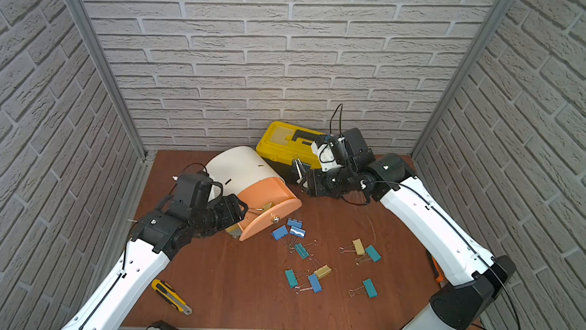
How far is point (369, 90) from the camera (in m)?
1.039
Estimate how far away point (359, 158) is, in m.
0.557
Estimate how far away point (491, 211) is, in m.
0.848
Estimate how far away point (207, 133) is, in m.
1.190
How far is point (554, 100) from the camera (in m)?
0.661
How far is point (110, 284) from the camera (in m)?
0.431
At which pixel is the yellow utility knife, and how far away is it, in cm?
(169, 294), 84.5 cm
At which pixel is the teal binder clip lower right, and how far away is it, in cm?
(367, 287), 87.1 cm
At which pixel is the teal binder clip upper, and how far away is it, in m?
(301, 250), 0.940 m
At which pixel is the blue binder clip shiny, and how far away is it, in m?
(298, 232), 0.975 m
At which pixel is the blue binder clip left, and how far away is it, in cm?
(281, 231), 98.4 cm
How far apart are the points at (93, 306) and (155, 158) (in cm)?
87.8
